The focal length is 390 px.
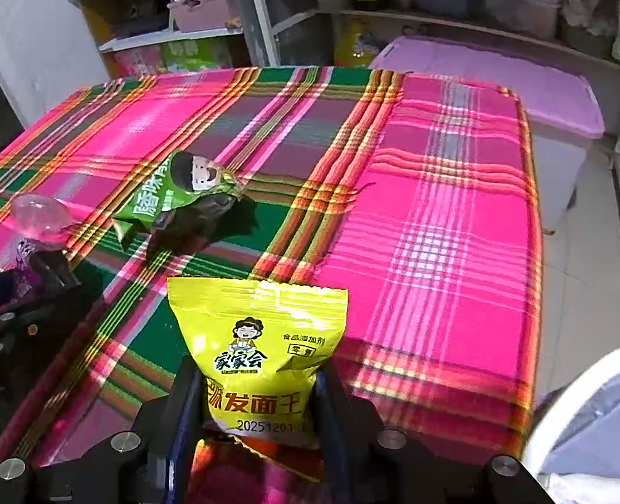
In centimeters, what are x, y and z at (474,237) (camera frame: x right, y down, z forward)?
(8.3, -0.8, 18.1)

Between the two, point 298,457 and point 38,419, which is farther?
point 38,419

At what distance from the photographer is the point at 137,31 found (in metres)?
1.085

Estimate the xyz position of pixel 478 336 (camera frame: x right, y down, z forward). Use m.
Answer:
(0.070, 0.033, 0.146)

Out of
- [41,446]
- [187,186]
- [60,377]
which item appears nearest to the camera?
[41,446]

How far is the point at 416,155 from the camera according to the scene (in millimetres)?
232

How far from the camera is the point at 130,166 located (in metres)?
0.277

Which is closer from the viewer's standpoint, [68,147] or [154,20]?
[68,147]

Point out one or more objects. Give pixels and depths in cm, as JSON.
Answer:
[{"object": "table", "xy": [438, 240], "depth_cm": 18.3}, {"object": "shelves", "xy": [476, 20], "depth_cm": 82.9}]

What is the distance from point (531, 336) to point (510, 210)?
7.7 cm

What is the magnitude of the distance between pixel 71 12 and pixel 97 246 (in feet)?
4.351

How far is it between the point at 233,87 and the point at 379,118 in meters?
0.163

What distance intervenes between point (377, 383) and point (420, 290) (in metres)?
0.048

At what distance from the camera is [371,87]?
0.306m

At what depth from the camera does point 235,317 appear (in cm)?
10.6

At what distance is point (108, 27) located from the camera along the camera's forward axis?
3.619 ft

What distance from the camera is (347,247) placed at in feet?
0.611

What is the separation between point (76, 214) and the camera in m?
0.245
